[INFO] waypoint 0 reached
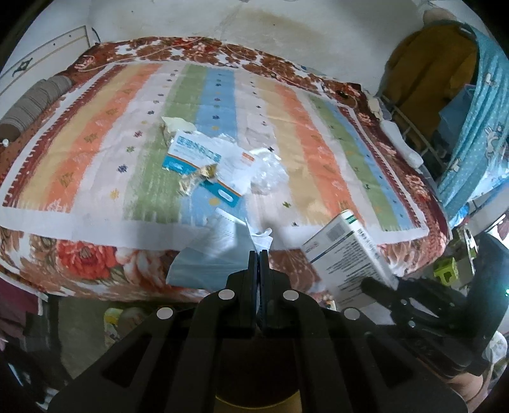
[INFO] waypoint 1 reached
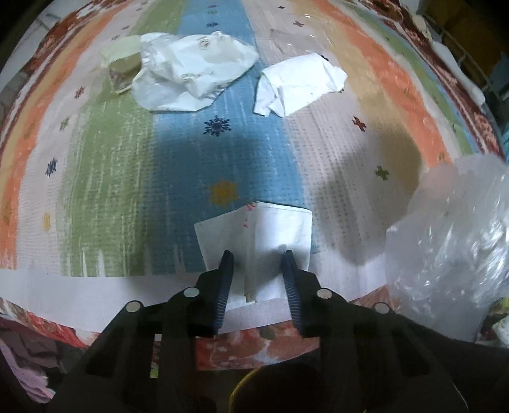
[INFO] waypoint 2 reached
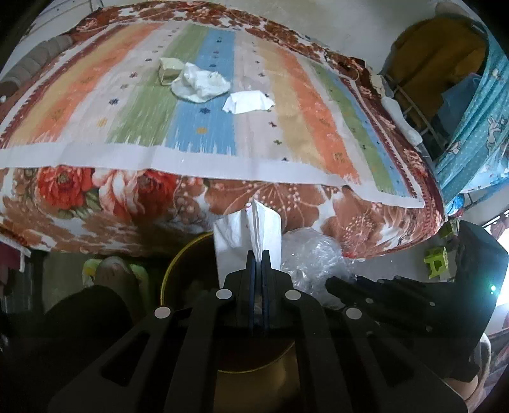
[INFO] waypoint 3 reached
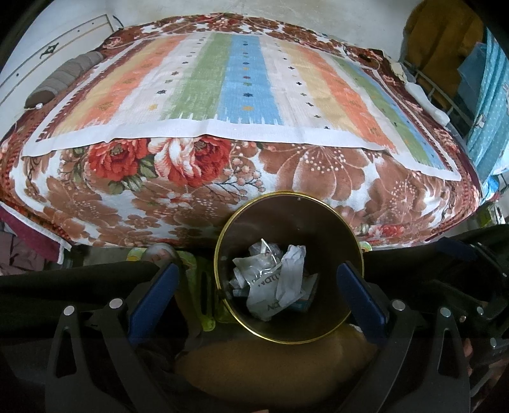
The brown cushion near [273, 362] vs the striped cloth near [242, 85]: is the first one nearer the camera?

Yes.

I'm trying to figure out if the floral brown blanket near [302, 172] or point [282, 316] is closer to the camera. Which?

The floral brown blanket near [302, 172].

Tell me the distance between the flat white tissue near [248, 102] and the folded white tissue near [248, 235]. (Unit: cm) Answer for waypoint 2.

34.1 cm.

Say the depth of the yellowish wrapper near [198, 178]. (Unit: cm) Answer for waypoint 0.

32.5 cm.

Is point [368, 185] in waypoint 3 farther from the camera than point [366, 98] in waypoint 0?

No.

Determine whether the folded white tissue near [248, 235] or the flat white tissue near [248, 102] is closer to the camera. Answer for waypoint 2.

The folded white tissue.

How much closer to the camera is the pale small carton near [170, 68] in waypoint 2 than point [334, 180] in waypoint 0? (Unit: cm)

23.0 cm.

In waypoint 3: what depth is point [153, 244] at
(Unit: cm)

47.5 cm.

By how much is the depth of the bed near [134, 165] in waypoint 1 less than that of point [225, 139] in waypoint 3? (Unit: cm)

15.4 cm.

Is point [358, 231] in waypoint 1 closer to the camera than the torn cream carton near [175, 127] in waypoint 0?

Yes.

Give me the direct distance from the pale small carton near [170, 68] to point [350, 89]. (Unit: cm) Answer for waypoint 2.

91.8 cm.

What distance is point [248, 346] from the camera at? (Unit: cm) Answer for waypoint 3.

26.2 cm.

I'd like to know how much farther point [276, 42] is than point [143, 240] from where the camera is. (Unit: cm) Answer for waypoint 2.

39.8 cm.

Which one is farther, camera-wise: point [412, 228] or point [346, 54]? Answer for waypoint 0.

Point [346, 54].

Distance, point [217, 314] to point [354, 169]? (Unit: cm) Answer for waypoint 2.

48.7 cm.

